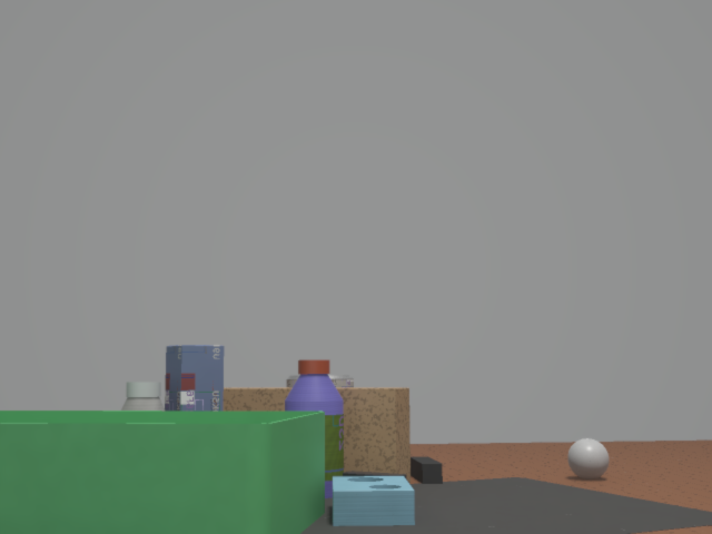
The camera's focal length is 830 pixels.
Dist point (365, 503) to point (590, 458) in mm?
342
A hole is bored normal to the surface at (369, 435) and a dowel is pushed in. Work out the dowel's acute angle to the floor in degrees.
0
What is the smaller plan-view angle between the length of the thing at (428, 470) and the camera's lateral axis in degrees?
84
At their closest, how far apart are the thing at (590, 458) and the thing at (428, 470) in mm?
138
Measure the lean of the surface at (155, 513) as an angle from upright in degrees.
0
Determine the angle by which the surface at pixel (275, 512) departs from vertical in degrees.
0
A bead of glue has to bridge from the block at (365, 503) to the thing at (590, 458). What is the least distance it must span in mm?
253
